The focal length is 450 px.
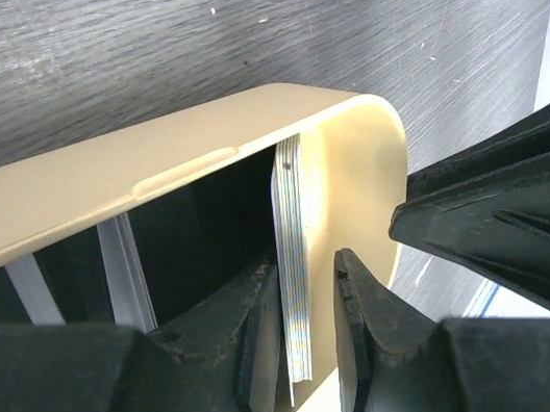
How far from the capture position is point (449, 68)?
0.275 meters

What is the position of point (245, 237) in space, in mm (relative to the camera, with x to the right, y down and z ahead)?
(-12, 13, 185)

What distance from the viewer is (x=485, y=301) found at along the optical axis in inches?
21.86

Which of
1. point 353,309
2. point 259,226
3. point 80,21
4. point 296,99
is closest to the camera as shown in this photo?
point 353,309

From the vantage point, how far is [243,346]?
0.230 feet

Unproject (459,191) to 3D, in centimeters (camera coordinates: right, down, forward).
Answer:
(6.1, -0.5, 14.3)

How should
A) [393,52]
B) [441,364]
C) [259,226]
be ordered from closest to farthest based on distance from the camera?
[441,364], [259,226], [393,52]

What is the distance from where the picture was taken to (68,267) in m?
0.128

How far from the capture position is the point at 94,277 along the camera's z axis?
5.31 inches

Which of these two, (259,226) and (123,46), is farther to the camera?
(259,226)

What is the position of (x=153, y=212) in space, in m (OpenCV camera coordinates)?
(-0.038, 0.002, 0.148)

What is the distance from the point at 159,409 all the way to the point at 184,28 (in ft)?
0.367

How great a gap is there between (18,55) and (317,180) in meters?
0.117

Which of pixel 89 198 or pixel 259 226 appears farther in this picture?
pixel 259 226

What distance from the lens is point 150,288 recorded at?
0.156 meters

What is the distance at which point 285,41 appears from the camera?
0.525 ft

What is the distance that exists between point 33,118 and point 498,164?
0.143m

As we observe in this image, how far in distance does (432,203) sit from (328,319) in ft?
0.226

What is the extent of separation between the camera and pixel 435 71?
262 millimetres

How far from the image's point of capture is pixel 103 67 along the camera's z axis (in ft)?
0.378

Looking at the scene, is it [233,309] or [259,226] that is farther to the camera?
[259,226]

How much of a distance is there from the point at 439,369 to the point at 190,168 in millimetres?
76

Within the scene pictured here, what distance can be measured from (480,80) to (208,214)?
260 millimetres
